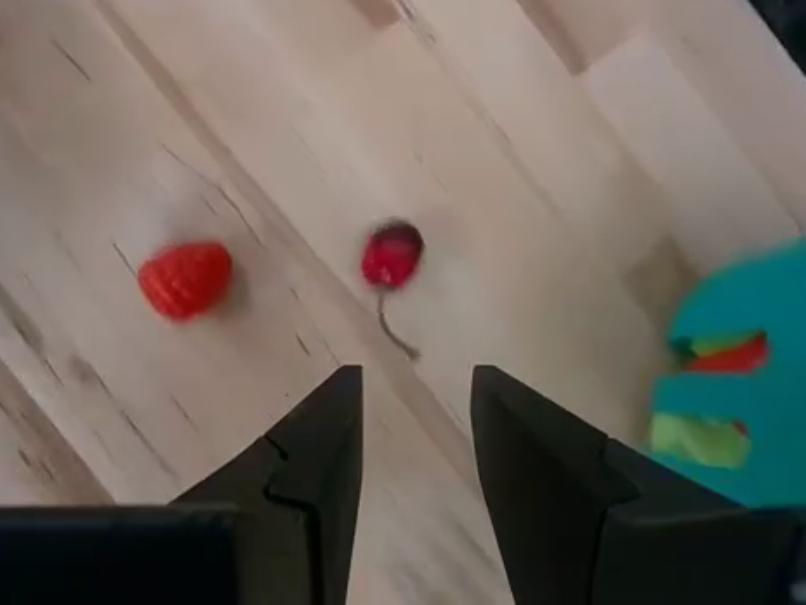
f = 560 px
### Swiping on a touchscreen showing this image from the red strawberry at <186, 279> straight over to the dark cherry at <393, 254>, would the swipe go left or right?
right

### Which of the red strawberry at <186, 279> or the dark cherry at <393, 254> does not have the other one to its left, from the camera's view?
the red strawberry

